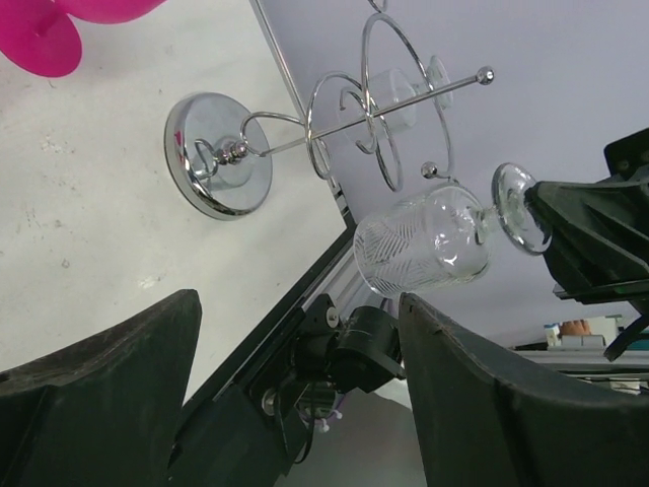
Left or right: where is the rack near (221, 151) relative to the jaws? left
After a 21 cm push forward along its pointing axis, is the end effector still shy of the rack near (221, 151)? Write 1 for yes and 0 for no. 1
